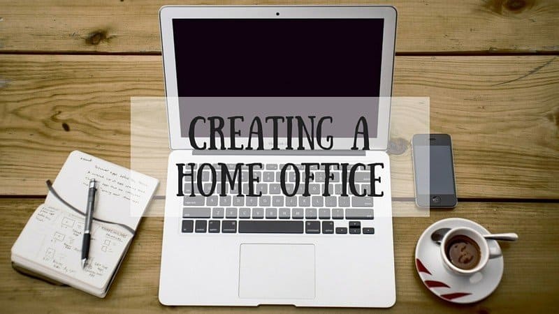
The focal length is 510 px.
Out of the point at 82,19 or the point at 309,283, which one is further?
the point at 82,19

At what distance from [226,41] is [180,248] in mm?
331

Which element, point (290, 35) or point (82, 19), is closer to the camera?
point (290, 35)

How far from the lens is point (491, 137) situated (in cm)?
87

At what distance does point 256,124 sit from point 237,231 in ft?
0.58

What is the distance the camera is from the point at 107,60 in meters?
0.92

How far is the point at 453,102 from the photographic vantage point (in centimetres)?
90

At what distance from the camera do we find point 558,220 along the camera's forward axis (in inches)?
32.3

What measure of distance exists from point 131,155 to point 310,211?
1.06ft

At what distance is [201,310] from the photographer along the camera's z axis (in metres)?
0.78

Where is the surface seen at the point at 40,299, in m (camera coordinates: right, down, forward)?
(-0.37, 0.22, 0.78)

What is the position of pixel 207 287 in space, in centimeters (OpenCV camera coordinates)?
(-11, 20, 78)

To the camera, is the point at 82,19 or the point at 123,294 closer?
the point at 123,294

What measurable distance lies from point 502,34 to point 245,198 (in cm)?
56

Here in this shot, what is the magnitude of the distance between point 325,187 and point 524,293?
1.14ft

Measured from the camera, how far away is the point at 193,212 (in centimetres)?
81

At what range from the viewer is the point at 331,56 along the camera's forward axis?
0.79m

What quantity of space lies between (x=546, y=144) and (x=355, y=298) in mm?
427

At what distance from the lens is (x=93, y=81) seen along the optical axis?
0.91 meters

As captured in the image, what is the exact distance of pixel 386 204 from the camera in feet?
2.69

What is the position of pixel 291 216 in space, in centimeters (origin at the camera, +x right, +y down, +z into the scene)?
(2, 10, 81)
